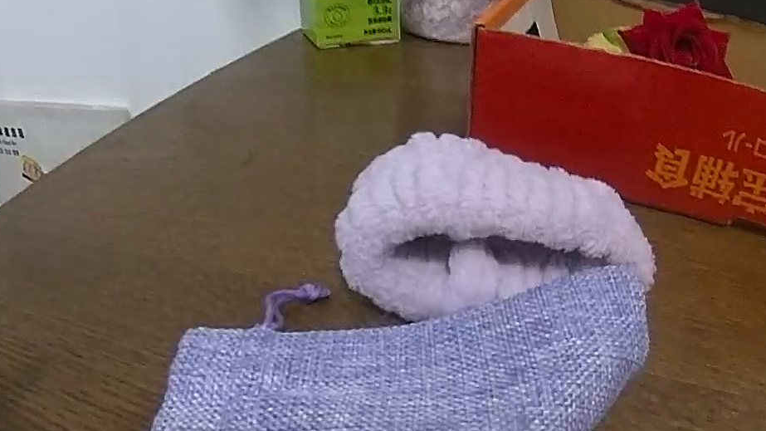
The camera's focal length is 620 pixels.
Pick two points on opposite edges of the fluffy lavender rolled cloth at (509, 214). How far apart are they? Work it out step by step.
Physical size ≈ 9.3 cm
Opposite edges: (334, 238), (620, 200)
Size in pixels = sqrt((620 - 334)^2 + (238 - 200)^2) = 289 px
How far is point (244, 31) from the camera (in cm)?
68.6
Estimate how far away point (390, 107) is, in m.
0.368
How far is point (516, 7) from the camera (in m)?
0.315
